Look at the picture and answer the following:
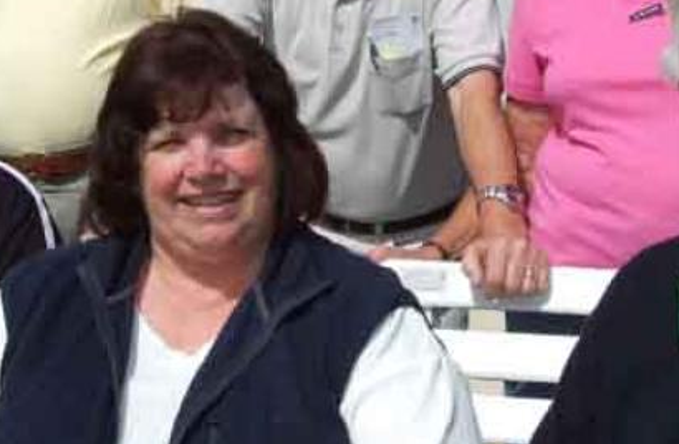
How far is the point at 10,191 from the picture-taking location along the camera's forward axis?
123 inches

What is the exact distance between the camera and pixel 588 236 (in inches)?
130

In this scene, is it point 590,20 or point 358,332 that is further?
point 590,20

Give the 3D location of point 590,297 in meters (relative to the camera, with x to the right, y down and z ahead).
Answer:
(0.46, 0.14, 3.05)

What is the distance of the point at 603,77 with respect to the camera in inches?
128

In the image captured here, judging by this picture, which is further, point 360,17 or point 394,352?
point 360,17

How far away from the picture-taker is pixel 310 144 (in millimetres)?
2651

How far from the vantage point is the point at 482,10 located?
11.4 ft

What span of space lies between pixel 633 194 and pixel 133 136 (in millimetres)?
1112

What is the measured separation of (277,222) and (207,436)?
0.40 m

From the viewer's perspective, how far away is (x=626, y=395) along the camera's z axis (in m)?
2.38

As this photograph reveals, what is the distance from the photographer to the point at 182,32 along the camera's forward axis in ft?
8.44

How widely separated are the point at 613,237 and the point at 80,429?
1280 millimetres

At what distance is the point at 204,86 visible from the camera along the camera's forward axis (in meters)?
2.53

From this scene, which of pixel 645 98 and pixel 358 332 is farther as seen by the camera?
pixel 645 98

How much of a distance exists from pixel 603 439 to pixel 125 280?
0.78m

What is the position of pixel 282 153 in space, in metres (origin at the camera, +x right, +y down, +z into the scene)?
(-0.09, -0.11, 2.60)

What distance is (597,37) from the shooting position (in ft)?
10.8

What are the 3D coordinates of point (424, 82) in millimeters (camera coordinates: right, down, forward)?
(183, -301, 3542)

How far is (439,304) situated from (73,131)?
107 cm

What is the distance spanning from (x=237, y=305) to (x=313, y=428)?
25 centimetres
